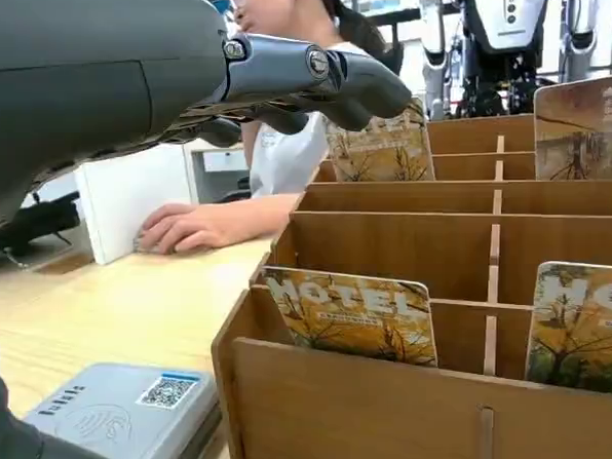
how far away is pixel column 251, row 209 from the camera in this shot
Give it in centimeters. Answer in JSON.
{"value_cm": 48.9}
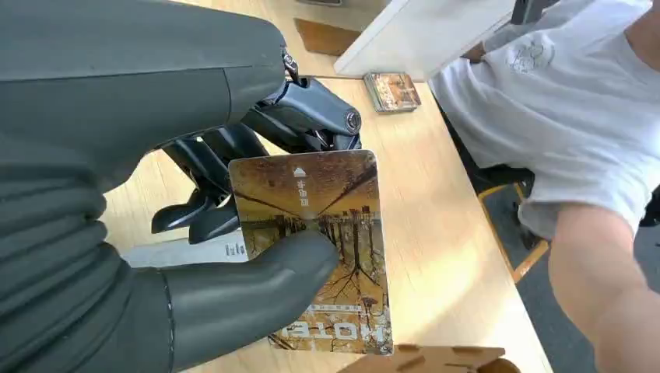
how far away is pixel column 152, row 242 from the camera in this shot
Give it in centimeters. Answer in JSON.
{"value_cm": 24.9}
